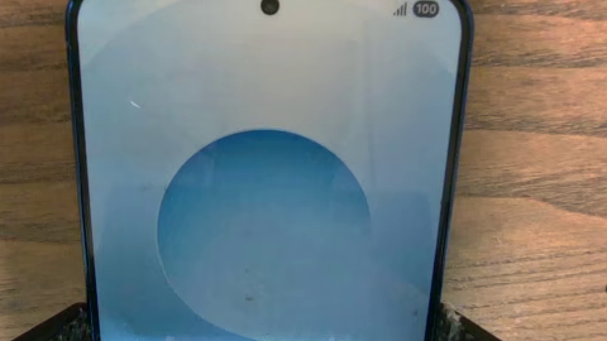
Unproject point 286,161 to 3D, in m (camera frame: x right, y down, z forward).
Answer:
(-0.003, -0.002, 0.079)

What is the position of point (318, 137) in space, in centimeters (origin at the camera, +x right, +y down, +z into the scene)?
(0.3, -0.6, 7.9)

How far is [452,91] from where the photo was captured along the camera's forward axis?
0.080 metres

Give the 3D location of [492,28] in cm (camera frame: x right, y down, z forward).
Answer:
(3.9, -2.9, 8.9)

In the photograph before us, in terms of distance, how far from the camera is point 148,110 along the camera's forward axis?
0.074 metres

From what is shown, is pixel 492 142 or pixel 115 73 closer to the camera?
pixel 115 73

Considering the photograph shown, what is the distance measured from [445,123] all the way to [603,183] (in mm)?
45

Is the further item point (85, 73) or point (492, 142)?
point (492, 142)

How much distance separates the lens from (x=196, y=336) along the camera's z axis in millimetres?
85

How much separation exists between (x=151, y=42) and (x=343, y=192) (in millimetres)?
45

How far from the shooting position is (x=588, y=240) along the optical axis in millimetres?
100

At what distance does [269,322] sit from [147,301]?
2.6 cm

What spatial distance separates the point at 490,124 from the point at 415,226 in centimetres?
2.9

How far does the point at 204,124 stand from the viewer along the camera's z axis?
76 mm

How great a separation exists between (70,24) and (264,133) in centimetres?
4.0

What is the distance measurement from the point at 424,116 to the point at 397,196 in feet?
0.053

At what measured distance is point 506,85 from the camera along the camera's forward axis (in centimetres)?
9.1

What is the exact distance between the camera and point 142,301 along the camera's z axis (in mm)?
82

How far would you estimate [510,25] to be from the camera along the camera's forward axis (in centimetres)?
8.9

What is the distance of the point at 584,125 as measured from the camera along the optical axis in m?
0.095
